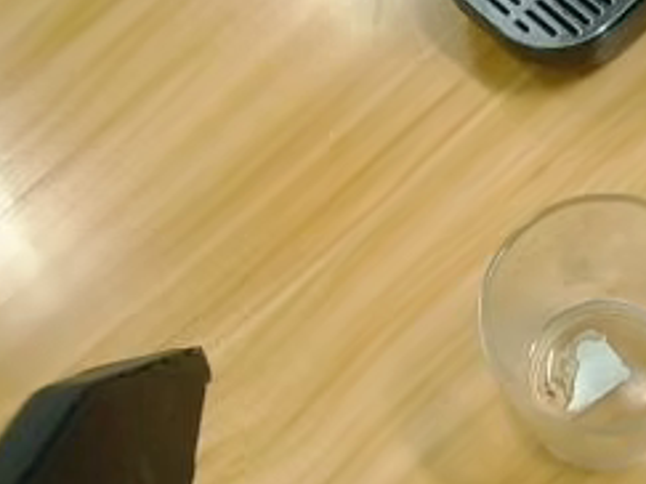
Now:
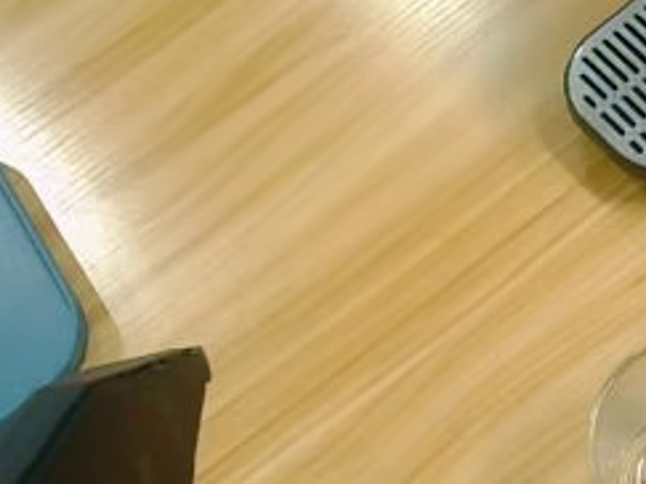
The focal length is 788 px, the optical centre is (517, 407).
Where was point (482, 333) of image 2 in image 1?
[377, 240]
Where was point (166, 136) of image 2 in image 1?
[20, 58]
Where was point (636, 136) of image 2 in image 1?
[521, 15]
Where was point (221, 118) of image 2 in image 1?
[79, 33]
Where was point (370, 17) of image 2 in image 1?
out of view
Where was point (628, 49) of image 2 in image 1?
out of view
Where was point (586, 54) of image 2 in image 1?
out of view
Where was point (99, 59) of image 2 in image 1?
out of view
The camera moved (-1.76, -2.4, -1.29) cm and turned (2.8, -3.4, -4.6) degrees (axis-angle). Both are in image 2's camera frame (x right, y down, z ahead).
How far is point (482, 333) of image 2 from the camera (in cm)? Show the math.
Same point in image 1: (377, 240)
Lens distortion: small
Without the rotation = (377, 240) rotated by (-2.8, 3.4, 4.6) degrees = (438, 272)
Shift in y = 272 - 333 = -61 px
Pixels from centre = 272 - 407 = -135 px
Depth = (focal length * move down - pixels from centre * move ahead) / shift = (788 * (-2.4) - (-135) * (-1.29)) / (-61) = (-1891.2 - 174.15) / (-61) = -2065.35 / (-61) = 33.9 cm
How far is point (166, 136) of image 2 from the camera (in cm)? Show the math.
Same point in image 1: (20, 58)
Lens distortion: small
Without the rotation = (20, 58) rotated by (-2.8, 3.4, 4.6) degrees = (118, 79)
Shift in y = 79 - 136 = -57 px
Pixels from centre = 79 - 407 = -328 px
Depth = (focal length * move down - pixels from centre * move ahead) / shift = (788 * (-2.4) - (-328) * (-1.29)) / (-57) = (-1891.2 - 423.12) / (-57) = -2314.32 / (-57) = 40.6 cm
